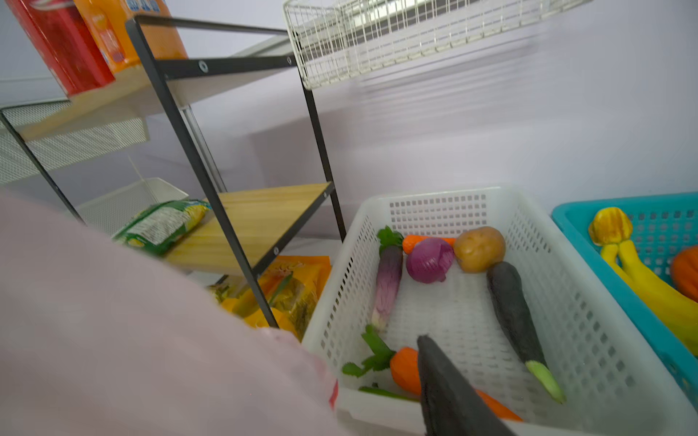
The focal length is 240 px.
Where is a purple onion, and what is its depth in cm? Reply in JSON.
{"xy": [430, 259], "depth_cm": 35.8}
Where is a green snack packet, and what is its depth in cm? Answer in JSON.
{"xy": [163, 223], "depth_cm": 33.1}
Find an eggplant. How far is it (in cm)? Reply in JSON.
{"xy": [512, 312], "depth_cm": 28.3}
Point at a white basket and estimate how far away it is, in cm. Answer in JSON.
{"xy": [626, 397], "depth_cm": 16.9}
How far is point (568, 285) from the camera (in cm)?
24.2
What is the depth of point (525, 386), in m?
0.248
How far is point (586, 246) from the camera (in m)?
0.257
